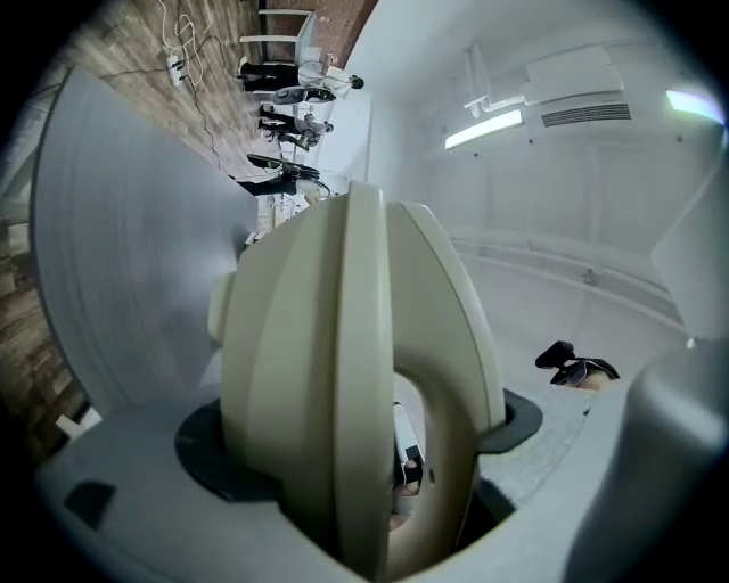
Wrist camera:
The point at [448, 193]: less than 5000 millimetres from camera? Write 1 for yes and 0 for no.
1

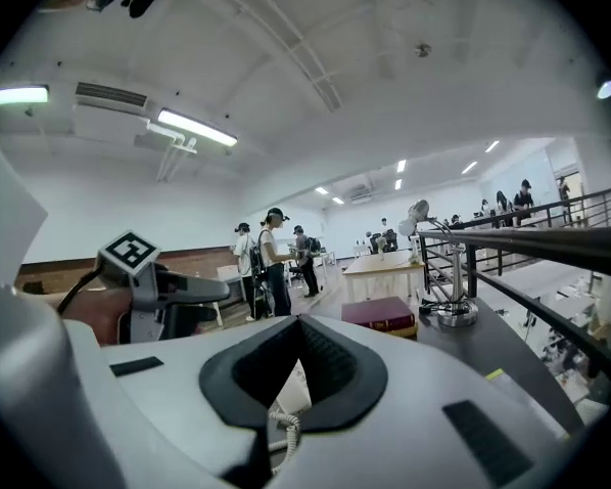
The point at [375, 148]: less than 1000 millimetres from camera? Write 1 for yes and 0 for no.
0

